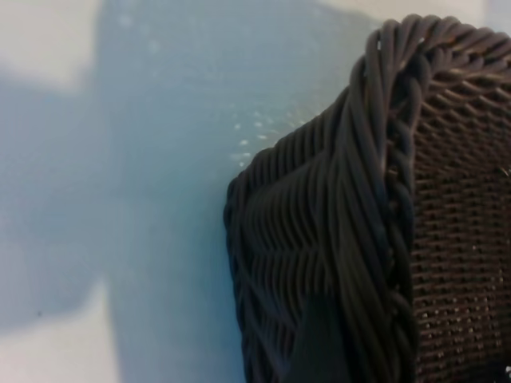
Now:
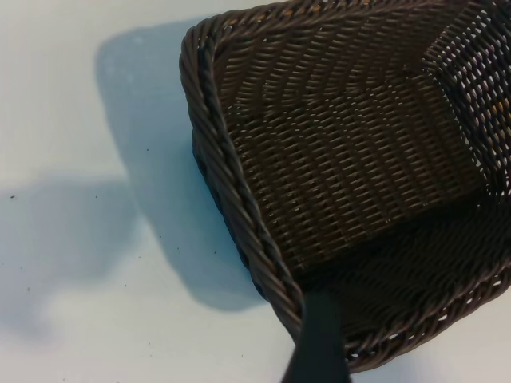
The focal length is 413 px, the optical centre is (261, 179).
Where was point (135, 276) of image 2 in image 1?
out of view
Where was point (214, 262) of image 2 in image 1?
out of view
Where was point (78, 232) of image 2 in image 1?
out of view
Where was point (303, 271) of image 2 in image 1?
out of view
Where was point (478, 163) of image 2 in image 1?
out of view
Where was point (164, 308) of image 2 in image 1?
out of view
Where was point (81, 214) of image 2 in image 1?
out of view
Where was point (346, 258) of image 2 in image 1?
out of view
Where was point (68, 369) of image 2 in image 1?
out of view
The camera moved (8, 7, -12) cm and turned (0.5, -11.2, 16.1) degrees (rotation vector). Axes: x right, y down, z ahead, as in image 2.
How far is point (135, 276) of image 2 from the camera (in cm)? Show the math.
Match in image 1: out of view, so can't triangulate
Estimated depth ≈ 30.8 cm
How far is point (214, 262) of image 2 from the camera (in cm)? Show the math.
Match in image 1: out of view, so can't triangulate
Estimated depth ≈ 33.1 cm
